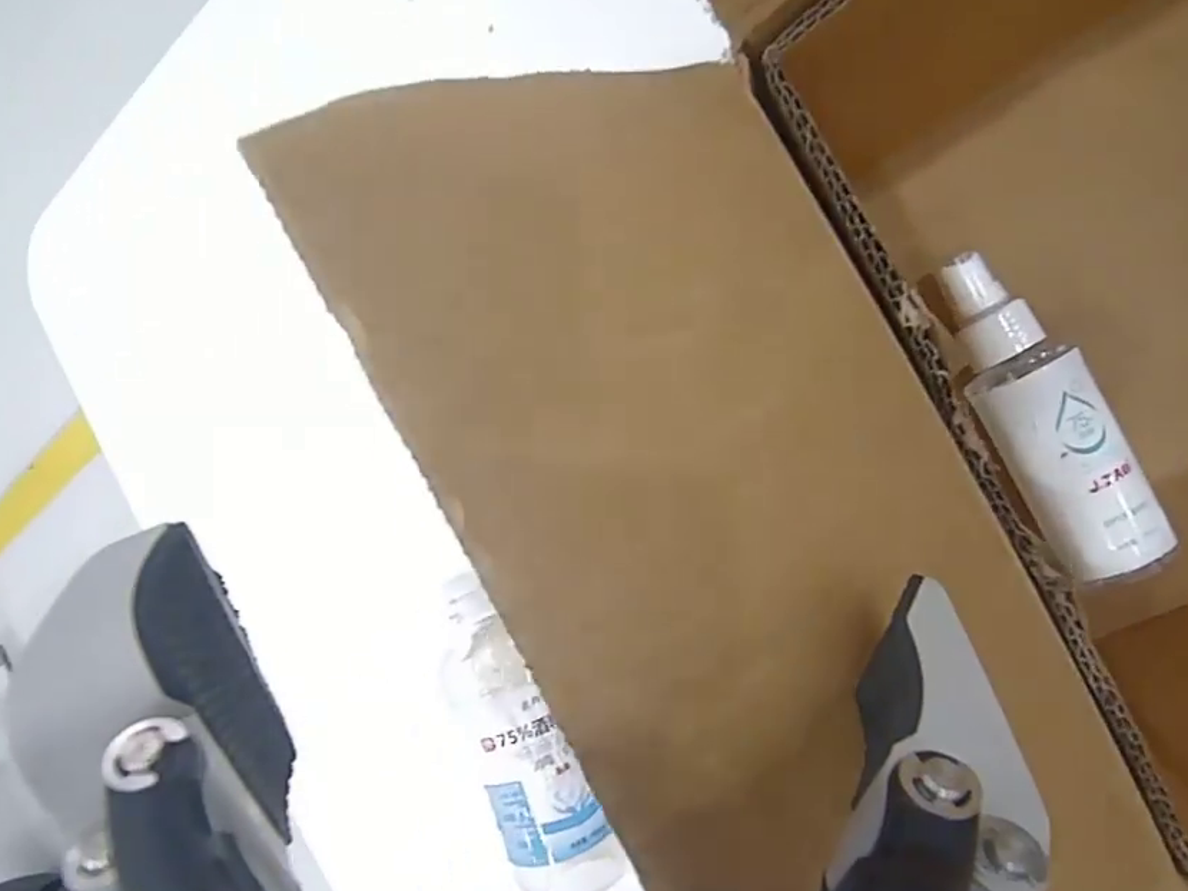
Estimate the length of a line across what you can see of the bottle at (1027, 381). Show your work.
Physical span ≈ 13.5 cm
Opposite edges: (959, 257), (1134, 574)
Apparent span = sqrt((1134 - 959)^2 + (574 - 257)^2) = 362 px
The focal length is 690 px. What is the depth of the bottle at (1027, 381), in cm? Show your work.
Depth = focal length * physical span / apparent span = 690 * 13.5 / 362 = 25.7 cm
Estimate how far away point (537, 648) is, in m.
0.098
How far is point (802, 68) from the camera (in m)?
0.169
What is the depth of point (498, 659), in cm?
35.0
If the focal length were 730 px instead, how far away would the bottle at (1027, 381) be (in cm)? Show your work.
Depth = focal length * physical span / apparent span = 730 * 13.5 / 362 = 27.2 cm
